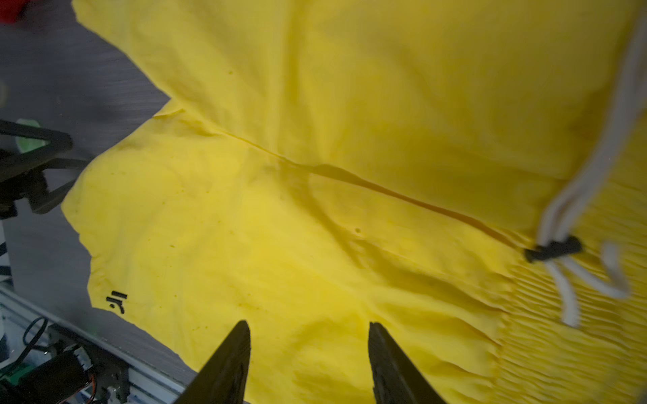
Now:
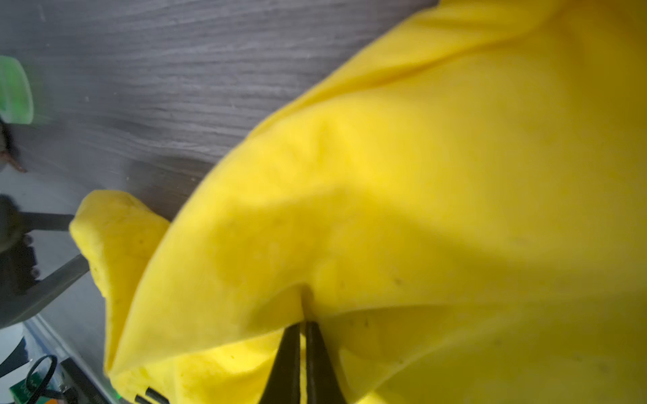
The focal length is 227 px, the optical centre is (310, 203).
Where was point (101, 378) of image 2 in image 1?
[82, 326]
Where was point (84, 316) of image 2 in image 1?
[70, 280]
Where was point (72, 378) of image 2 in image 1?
[60, 333]
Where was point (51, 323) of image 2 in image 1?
[37, 305]
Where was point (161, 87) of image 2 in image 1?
[120, 132]
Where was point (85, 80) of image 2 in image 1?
[81, 131]
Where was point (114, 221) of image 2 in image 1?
[99, 191]
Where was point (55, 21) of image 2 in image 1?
[64, 104]
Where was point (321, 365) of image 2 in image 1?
on the gripper
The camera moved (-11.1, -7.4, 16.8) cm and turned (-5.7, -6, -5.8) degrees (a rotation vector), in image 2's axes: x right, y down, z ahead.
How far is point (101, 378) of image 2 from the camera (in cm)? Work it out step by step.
In image 1: (82, 326)
Lens distortion: small, but non-square pixels can throw off triangulation
Depth by eye ≈ 25.6 cm
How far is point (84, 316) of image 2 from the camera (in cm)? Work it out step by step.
In image 1: (70, 280)
Lens distortion: small, but non-square pixels can throw off triangulation
Depth by eye ≈ 23.9 cm
